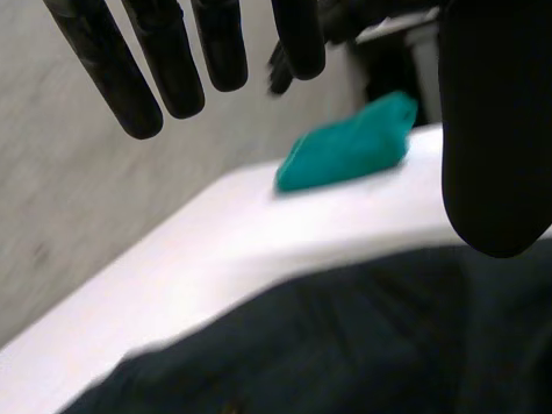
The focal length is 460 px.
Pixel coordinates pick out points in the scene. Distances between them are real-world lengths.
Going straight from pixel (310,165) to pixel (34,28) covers 436 millimeters.
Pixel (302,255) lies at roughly 492 millimeters from the camera.
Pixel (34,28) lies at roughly 638 millimeters from the camera.
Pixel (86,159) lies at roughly 693 millimeters from the camera.
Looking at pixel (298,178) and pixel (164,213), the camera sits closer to pixel (298,178).
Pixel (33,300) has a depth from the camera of 605 millimeters.
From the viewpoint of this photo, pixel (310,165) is 675 millimeters away.
